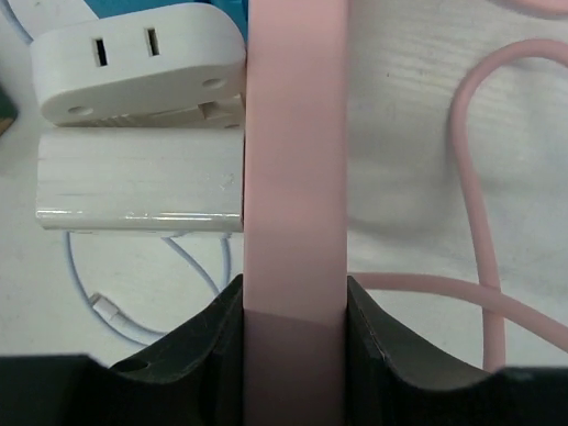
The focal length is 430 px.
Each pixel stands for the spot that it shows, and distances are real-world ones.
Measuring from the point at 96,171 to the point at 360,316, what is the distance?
80mm

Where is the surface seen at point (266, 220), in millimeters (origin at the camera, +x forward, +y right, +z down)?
(112, -4, 2)

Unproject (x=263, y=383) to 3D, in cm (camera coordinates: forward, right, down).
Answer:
(10.5, -0.5, 4.2)

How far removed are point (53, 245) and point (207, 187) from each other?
0.746ft

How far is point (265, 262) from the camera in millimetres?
110

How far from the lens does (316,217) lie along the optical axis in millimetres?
112

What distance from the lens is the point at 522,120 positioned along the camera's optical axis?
8.02 inches

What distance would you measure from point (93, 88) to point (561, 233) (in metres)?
0.215

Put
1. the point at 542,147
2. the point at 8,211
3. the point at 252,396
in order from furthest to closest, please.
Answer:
the point at 8,211 > the point at 542,147 > the point at 252,396

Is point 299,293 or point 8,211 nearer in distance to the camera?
point 299,293

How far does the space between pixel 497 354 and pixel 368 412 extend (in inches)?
7.10

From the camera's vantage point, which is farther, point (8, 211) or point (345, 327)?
point (8, 211)

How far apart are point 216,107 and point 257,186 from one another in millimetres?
32

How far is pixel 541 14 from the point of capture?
7.57 inches

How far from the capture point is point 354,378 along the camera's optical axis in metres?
0.104

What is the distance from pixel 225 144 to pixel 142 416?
0.273 feet

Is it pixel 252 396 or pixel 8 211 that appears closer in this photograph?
pixel 252 396

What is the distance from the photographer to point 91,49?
0.110 m

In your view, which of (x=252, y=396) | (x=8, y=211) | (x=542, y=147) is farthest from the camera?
(x=8, y=211)

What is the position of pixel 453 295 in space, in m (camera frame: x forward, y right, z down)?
(0.230, 0.092, 0.045)

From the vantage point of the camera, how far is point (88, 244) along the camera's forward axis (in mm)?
289

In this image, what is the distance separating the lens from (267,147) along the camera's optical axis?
11.4 cm

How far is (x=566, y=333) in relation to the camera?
218 millimetres
